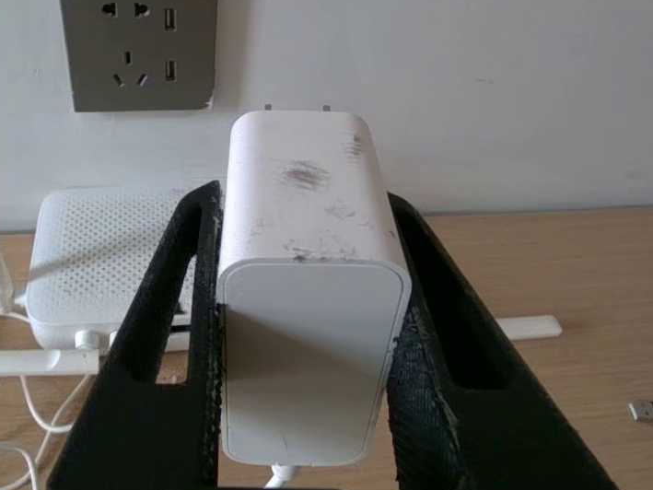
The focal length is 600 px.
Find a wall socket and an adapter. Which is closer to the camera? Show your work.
Wall socket: pixel (138, 37), depth: about 33.6 cm
Adapter: pixel (309, 278), depth: about 9.2 cm
Comparison: 9.2 < 33.6
Closer: adapter
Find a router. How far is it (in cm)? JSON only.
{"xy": [96, 262], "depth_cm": 36.4}
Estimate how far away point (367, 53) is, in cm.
36.7
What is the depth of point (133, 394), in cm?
7.8
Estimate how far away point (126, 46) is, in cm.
33.8
